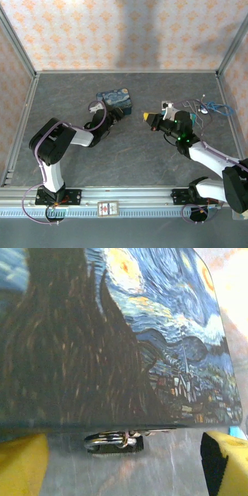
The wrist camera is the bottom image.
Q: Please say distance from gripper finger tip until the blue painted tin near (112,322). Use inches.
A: Approx. 2.1 in
